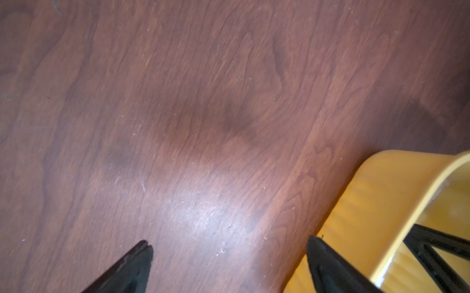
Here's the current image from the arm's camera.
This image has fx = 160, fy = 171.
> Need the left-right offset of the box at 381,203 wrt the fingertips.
right: 5.0 inches
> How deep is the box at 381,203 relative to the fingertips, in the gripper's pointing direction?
about 1.7 inches
